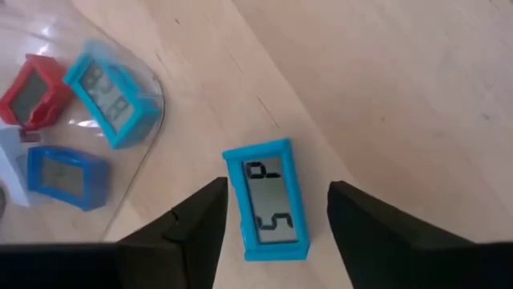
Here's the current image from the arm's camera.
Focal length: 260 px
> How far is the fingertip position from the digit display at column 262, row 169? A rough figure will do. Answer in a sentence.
The distance from the fingertips to the digit display at column 262, row 169 is 1 inch.
